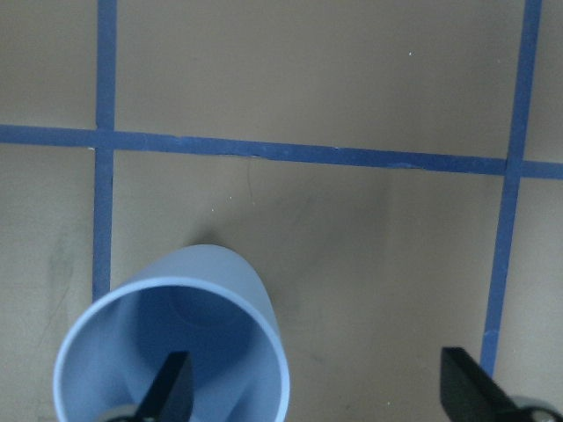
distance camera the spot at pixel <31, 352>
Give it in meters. 0.237 meters
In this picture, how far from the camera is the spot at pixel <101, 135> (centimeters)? 22.2 centimeters
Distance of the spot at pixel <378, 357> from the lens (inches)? 9.8 inches
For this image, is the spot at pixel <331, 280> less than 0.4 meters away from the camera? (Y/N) Y
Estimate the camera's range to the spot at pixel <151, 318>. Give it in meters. 0.217 meters
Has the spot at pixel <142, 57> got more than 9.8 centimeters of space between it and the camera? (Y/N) Y
